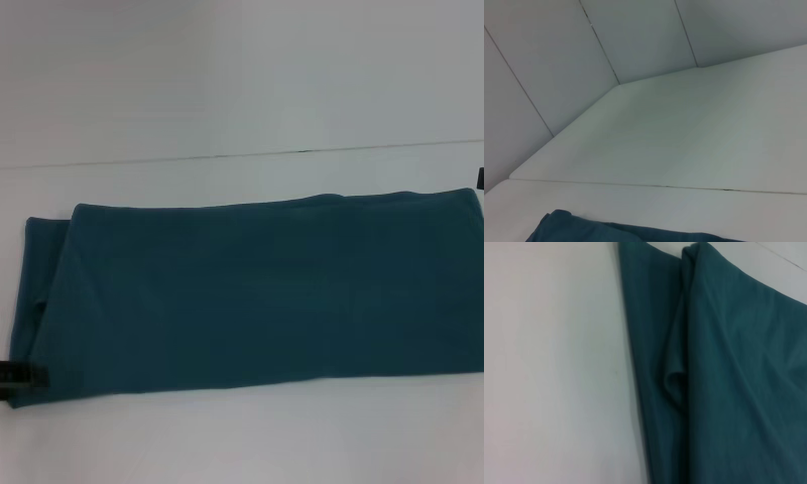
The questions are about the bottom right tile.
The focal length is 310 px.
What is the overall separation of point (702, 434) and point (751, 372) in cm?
8.8

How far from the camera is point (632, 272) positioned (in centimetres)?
25.7

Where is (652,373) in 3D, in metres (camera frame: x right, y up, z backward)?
(0.008, -0.006, -0.227)

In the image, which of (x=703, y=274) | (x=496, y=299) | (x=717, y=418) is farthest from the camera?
(x=703, y=274)

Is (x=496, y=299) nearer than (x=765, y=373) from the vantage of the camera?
Yes

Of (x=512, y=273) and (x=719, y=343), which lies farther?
(x=719, y=343)

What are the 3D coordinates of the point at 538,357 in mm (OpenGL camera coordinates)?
(-62, 4, -185)

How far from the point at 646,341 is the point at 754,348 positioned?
0.373 ft

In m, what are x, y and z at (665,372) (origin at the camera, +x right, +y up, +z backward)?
(0.017, -0.006, -0.225)

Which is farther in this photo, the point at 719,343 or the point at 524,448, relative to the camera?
the point at 719,343

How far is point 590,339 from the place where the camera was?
0.212 metres

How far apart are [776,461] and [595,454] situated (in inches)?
5.91

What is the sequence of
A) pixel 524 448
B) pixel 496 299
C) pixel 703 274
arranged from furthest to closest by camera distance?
pixel 703 274, pixel 496 299, pixel 524 448

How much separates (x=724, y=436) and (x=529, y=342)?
14.8 centimetres

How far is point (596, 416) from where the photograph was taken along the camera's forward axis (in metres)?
0.192

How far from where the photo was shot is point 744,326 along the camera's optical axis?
292mm

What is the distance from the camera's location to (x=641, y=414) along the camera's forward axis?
0.212m

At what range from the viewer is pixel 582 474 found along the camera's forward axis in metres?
0.174

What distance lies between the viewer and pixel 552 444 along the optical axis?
0.559ft

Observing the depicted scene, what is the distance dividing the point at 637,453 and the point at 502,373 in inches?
3.73

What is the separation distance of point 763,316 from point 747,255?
0.122 metres

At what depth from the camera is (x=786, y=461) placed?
0.253m

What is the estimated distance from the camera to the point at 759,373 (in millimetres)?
274
